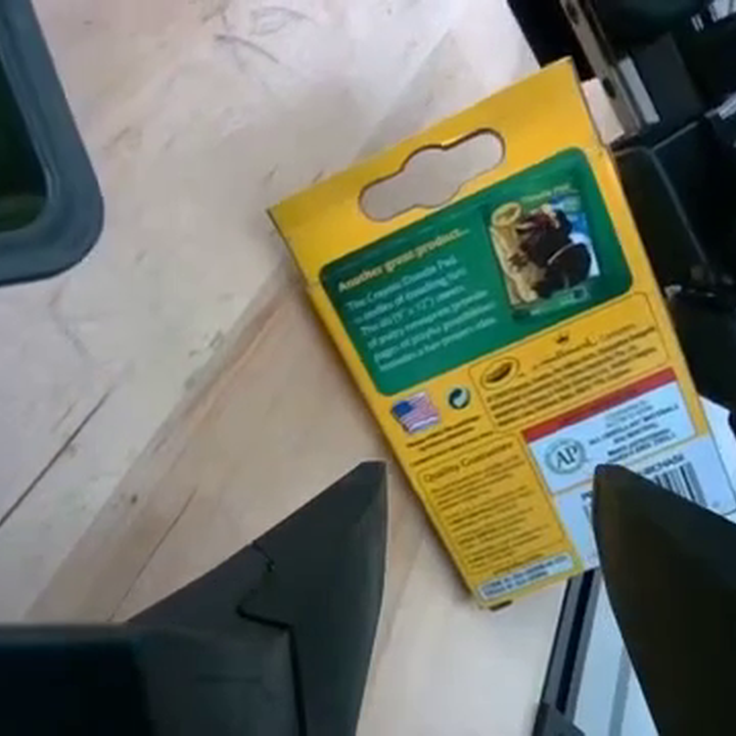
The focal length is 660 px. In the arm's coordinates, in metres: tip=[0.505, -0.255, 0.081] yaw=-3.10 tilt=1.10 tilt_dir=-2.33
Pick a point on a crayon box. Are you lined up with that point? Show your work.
Crayon box: at (497, 350)
Where the gripper would land if lowered vertically: (280, 510)
Gap right in the picture ≈ 0.029 m
Gap up in the picture ≈ 0.037 m
Picture right, in the arm's axes = (cos(yaw), sin(yaw)) = (cos(-3.10), sin(-3.10)) = (-0.999, -0.042)
Picture up, in the arm's axes = (-sin(yaw), cos(yaw)) = (0.042, -0.999)
Move = gap right × picture right + gap up × picture up = 0.029 × (-0.999, -0.042) + 0.037 × (0.042, -0.999) = (-0.027, -0.038) m
Goal = tip + move = (0.505, -0.255) + (-0.027, -0.038) = (0.478, -0.293) m
Length of the move = √((-0.027)² + (-0.038)²) = 0.047 m
Lined up (within 0.02 m)? 0.047 ≥ 0.02, so no
